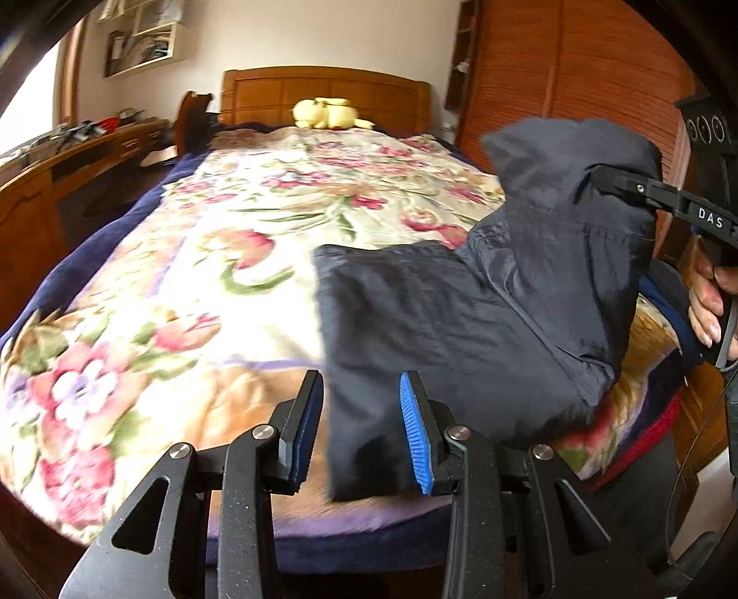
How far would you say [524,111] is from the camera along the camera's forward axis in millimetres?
957

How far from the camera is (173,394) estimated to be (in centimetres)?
18.9

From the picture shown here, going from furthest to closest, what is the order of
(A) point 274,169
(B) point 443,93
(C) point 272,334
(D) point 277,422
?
(B) point 443,93 > (A) point 274,169 > (C) point 272,334 > (D) point 277,422

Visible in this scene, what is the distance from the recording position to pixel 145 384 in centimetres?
19.1

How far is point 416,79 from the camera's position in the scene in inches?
58.84

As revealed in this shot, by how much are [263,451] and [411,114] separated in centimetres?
211.0

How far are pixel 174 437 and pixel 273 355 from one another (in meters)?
0.120

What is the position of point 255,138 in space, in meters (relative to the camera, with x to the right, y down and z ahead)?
(-0.556, -0.895, 1.207)

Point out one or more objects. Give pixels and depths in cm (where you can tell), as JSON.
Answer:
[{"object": "dark garment", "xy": [462, 323]}, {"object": "bed", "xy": [184, 298], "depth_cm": 30.1}]

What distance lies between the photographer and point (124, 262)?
1.123ft

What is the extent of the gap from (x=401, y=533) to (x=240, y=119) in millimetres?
1965

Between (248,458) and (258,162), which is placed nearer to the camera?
(248,458)

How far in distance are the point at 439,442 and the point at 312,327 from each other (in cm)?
23.3

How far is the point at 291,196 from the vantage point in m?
0.600

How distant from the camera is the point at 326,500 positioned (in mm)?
141

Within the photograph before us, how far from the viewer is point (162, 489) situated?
0.049 m

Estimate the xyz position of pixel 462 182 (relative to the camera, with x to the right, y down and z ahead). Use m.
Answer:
(0.364, -0.471, 0.920)

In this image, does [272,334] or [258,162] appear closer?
[272,334]
